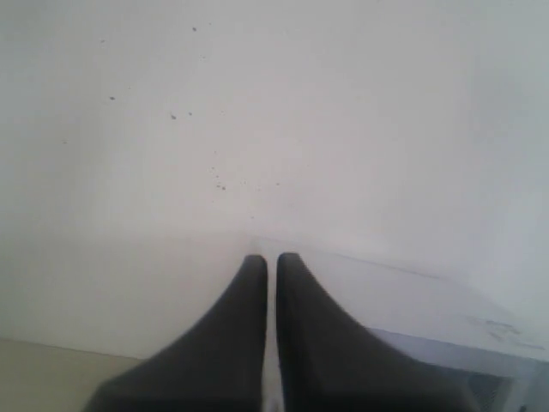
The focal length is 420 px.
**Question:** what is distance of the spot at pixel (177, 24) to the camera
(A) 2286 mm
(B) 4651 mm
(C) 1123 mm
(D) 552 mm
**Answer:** (D) 552 mm

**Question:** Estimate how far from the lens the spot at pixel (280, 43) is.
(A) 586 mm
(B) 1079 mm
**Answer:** (A) 586 mm

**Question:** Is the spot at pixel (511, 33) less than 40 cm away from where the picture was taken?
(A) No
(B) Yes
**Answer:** (A) No

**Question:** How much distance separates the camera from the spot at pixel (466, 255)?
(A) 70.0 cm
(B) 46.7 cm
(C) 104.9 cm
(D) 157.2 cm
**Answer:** (A) 70.0 cm

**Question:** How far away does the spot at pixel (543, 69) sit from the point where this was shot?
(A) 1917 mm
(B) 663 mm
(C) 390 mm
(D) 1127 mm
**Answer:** (B) 663 mm

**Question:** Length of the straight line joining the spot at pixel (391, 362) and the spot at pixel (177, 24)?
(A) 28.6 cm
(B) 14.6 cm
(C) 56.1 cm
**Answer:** (C) 56.1 cm

